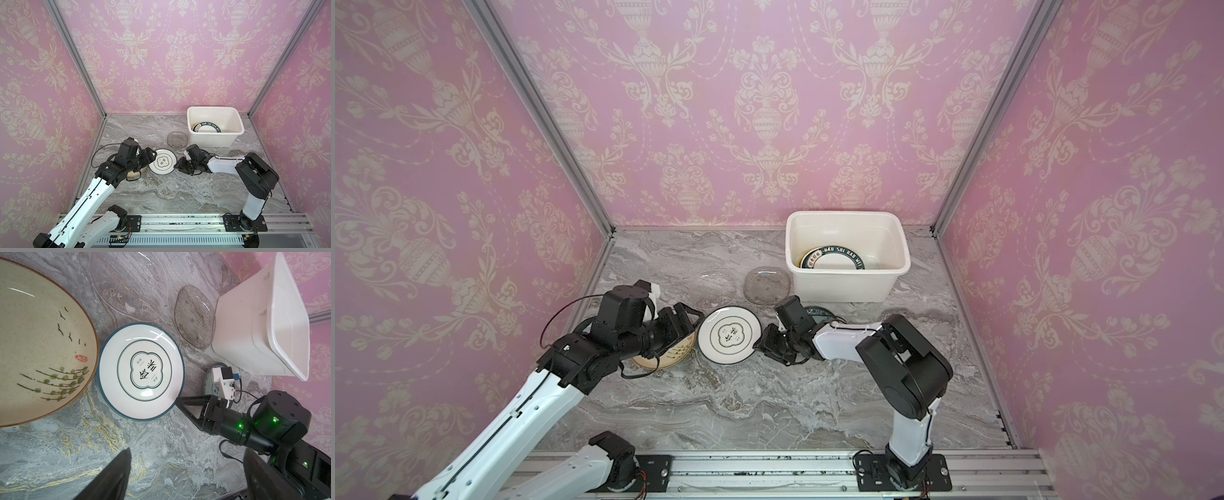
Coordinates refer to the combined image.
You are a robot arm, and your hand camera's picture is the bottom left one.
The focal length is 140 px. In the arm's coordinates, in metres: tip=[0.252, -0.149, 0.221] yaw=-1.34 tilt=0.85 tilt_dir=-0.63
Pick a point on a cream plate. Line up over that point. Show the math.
Cream plate: at (27, 347)
Going straight down, the gripper lands at: (105, 409)
Offset right in the picture ~ -0.095 m
Offset up in the picture ~ 0.088 m
Picture right, in the arm's axes = (cos(yaw), sin(yaw)) = (cos(-1.34), sin(-1.34)) = (0.229, -0.973)
Picture up, in the arm's axes = (-sin(yaw), cos(yaw)) = (0.973, 0.229)
Move = offset right * picture right + offset up * picture up = -0.095 * (0.229, -0.973) + 0.088 * (0.973, 0.229) = (0.064, 0.113) m
Target = tip + move = (0.252, -0.149) + (0.064, 0.113) = (0.316, -0.036) m
Length of the move = sqrt(0.064**2 + 0.113**2) = 0.130 m
Already lined up (within 0.02 m)? 0.130 >= 0.02, so no
